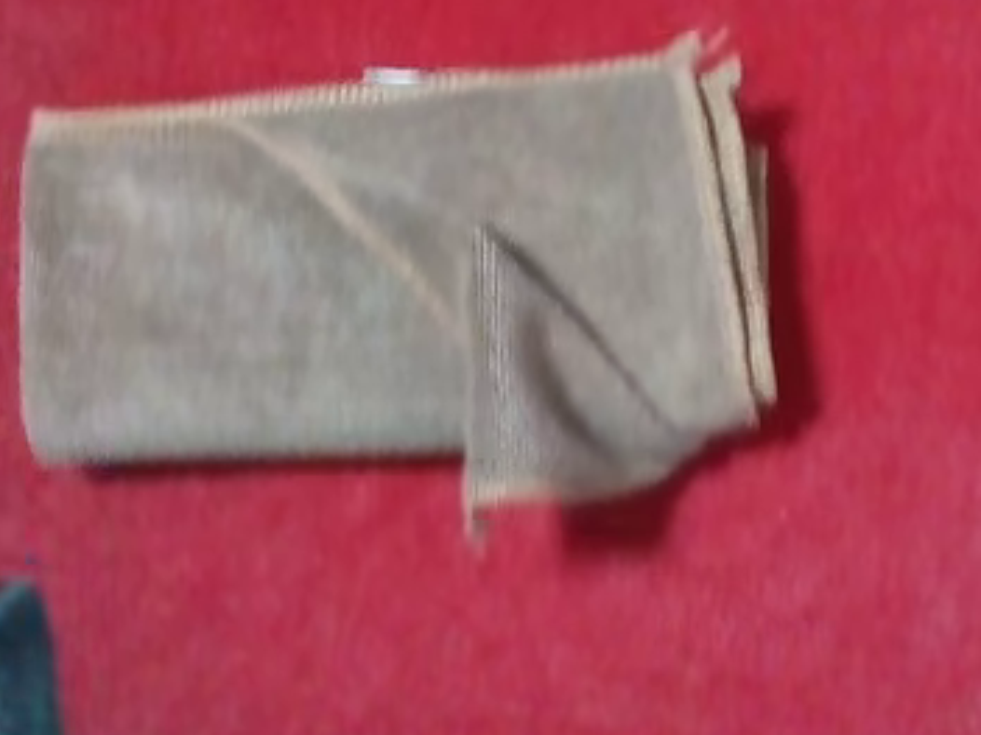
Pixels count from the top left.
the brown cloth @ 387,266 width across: 9.2 cm
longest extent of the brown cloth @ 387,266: 17.6 cm
